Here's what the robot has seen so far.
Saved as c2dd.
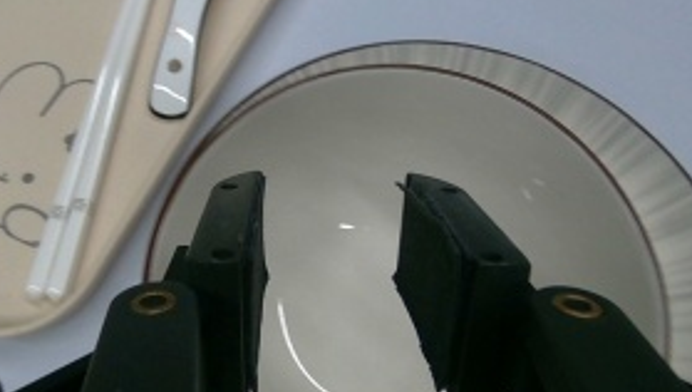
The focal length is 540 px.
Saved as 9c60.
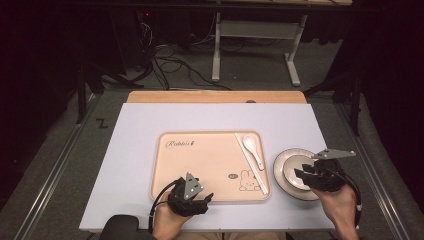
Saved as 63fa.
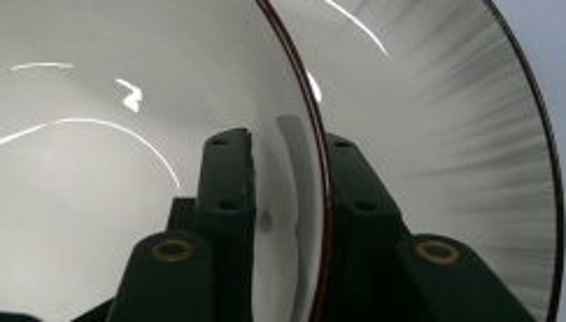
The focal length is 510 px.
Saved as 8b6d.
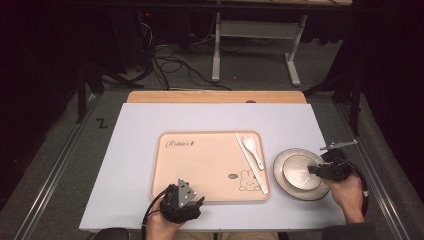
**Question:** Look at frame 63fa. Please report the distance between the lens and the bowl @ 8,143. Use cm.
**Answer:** approximately 12.8 cm

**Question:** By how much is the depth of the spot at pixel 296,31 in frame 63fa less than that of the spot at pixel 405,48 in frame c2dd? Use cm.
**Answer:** 5.6 cm

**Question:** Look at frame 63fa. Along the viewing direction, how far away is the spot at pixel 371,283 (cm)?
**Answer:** approximately 7.9 cm

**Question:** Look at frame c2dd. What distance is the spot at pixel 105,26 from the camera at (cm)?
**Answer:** approximately 22.8 cm

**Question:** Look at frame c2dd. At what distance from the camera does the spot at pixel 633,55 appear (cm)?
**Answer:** approximately 25.0 cm

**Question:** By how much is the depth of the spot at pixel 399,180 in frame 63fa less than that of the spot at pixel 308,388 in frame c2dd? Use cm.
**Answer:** 4.4 cm

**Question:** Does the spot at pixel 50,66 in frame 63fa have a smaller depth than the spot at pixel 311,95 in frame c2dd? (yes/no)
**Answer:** yes

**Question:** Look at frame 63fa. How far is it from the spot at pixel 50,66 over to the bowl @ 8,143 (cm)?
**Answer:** approximately 2.5 cm

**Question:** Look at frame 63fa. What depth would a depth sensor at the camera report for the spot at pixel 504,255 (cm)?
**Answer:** approximately 11.9 cm

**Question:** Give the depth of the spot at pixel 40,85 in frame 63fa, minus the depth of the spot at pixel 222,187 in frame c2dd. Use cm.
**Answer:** 2.7 cm

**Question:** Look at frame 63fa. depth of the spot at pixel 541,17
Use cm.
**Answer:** approximately 16.0 cm

